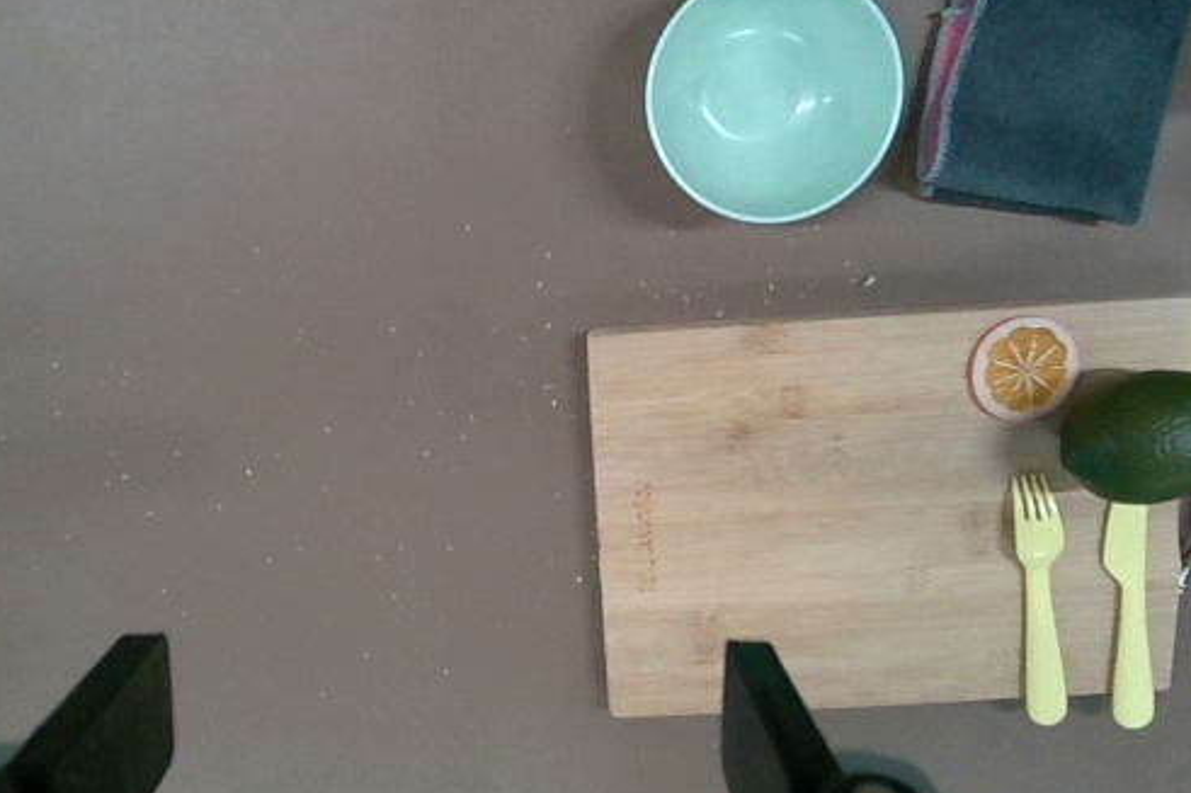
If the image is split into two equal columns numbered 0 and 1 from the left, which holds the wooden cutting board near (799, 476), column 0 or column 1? column 1
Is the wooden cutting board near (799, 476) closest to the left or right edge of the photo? right
